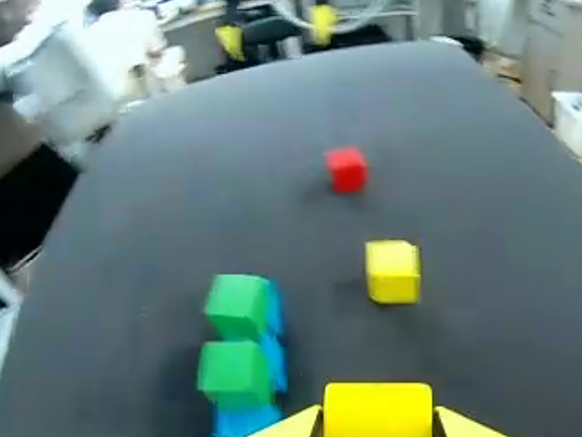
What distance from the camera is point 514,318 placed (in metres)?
0.23

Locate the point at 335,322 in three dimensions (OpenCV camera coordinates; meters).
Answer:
(0.031, 0.074, 0.265)

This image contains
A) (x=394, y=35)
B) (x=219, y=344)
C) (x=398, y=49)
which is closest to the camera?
(x=219, y=344)

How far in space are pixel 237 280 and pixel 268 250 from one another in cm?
10.1

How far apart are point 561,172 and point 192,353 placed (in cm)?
39.5

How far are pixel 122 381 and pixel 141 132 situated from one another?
46.9 centimetres

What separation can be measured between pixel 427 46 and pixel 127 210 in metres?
0.59

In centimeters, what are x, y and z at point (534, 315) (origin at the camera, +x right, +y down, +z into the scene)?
(17.1, 6.7, 22.4)

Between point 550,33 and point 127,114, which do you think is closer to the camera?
point 127,114

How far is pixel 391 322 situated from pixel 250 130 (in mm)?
349

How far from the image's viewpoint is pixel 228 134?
52.4 centimetres

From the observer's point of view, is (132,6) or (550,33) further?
(132,6)

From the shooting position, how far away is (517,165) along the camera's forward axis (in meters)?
0.35

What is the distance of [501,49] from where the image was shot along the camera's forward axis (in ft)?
6.60

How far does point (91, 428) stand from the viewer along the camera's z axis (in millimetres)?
244

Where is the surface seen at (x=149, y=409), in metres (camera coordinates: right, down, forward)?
(-0.114, 0.135, 0.248)

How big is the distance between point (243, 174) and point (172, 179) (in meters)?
0.10

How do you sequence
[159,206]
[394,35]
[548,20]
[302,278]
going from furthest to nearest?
1. [394,35]
2. [548,20]
3. [159,206]
4. [302,278]

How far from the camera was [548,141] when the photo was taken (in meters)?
0.37

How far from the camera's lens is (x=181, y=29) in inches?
101.46

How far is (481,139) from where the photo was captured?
391mm

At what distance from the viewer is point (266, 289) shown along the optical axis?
0.782 feet

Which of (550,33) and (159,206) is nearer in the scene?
(159,206)
